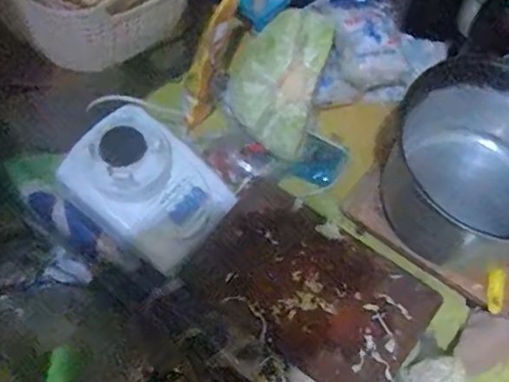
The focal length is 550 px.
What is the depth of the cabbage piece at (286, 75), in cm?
69.7
